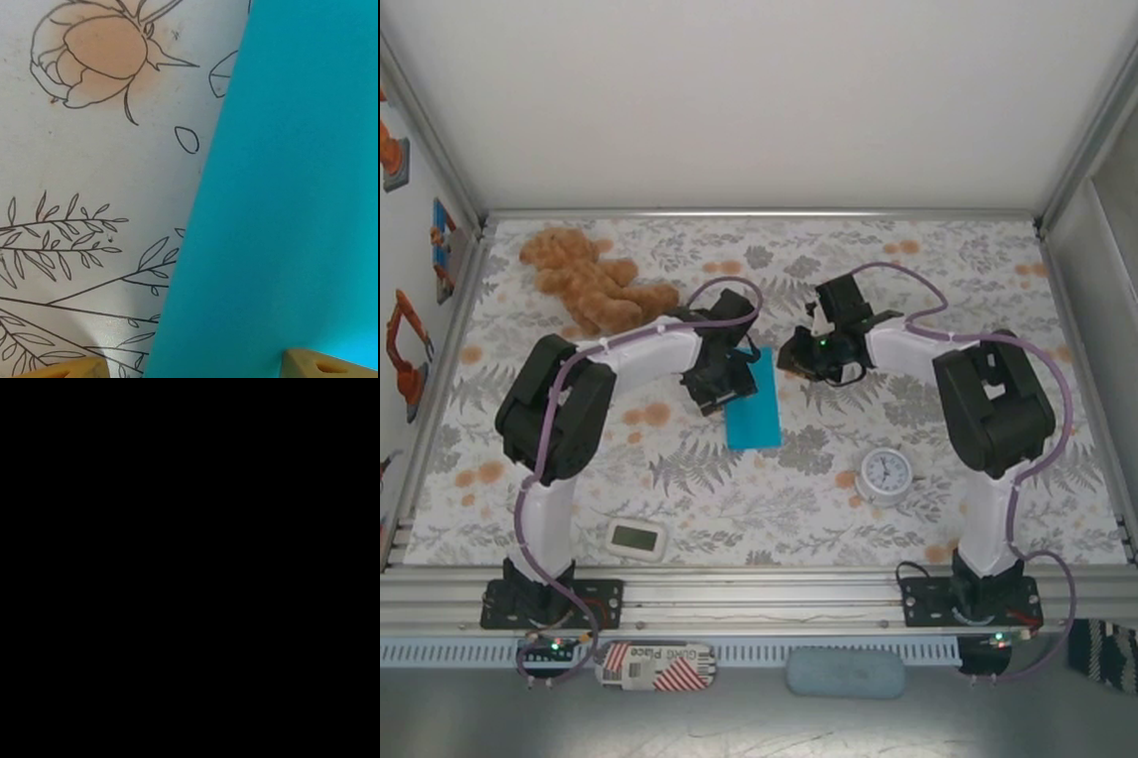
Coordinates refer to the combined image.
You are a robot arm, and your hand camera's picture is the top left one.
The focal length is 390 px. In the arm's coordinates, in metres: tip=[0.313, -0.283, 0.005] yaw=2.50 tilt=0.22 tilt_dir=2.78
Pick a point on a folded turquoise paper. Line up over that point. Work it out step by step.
Folded turquoise paper: at (345, 185)
Where the gripper would land: (190, 369)
Gap right in the picture ~ 0.032 m
Gap up in the picture ~ 0.044 m
Picture right, in the arm's axes = (cos(yaw), sin(yaw)) = (cos(2.50), sin(2.50)) = (-0.801, 0.598)
Picture up, in the arm's axes = (-sin(yaw), cos(yaw)) = (-0.598, -0.801)
Move = gap right * picture right + gap up * picture up = 0.032 * (-0.801, 0.598) + 0.044 * (-0.598, -0.801) = (-0.052, -0.016) m
Target = tip + move = (0.313, -0.283) + (-0.052, -0.016) = (0.261, -0.299) m
Length of the move = sqrt((-0.052)**2 + (-0.016)**2) = 0.054 m
Lined up to begin with (within 0.02 m)? 0.054 >= 0.02, so no
